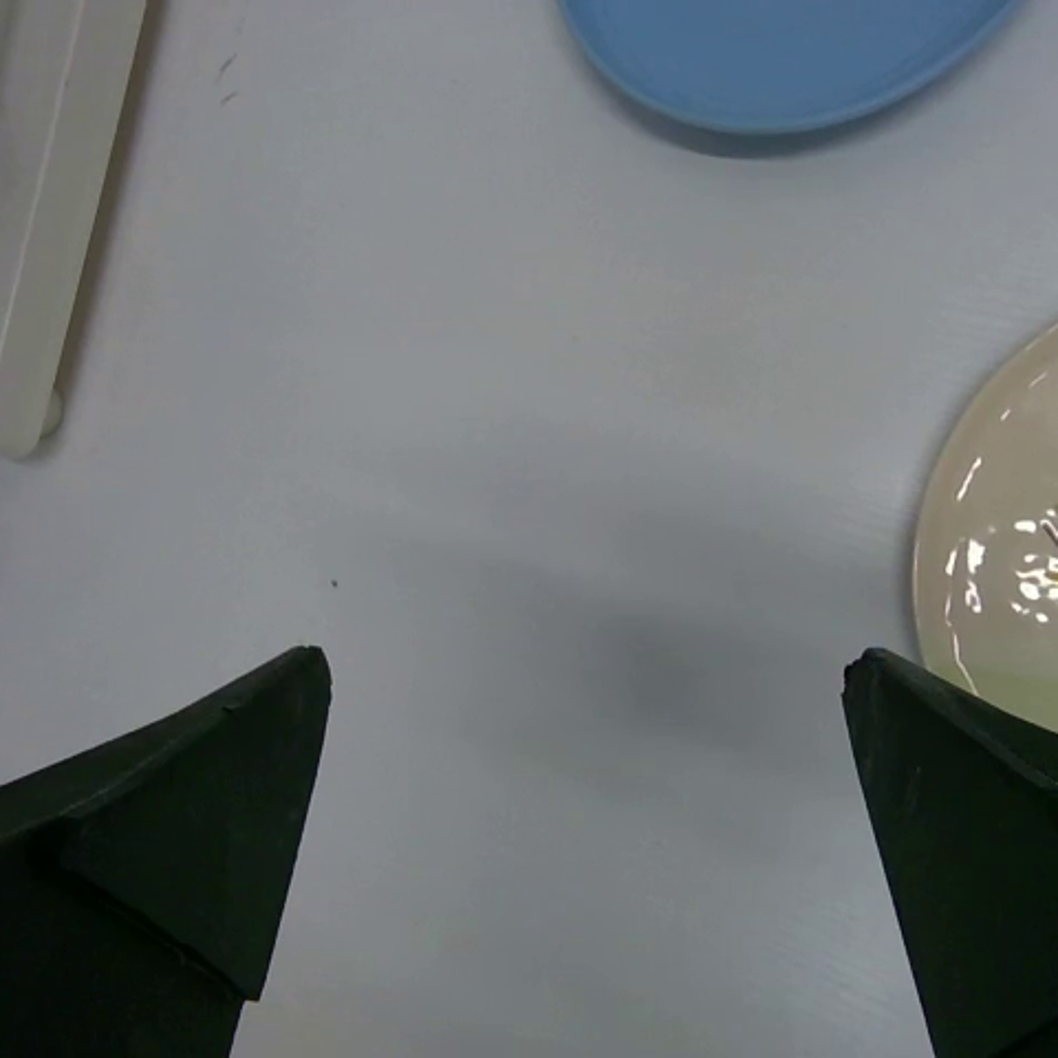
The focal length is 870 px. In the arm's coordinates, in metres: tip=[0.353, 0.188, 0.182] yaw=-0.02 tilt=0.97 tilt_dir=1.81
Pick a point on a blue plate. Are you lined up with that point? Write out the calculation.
Blue plate: at (757, 67)
Spot straight below the gripper: (770, 629)
Gap right in the picture ≈ 0.002 m
Gap up in the picture ≈ 0.219 m
Picture right, in the arm's axes = (cos(yaw), sin(yaw)) = (cos(-0.02), sin(-0.02)) = (1.000, -0.020)
Picture up, in the arm's axes = (-sin(yaw), cos(yaw)) = (0.020, 1.000)
Move = gap right × picture right + gap up × picture up = 0.002 × (1.000, -0.020) + 0.219 × (0.020, 1.000) = (0.006, 0.219) m
New position = tip + move = (0.353, 0.188) + (0.006, 0.219) = (0.359, 0.407) m
Length of the move = √(0.006² + 0.219²) = 0.219 m
Lined up (within 0.02 m)? 0.219 ≥ 0.02, so no
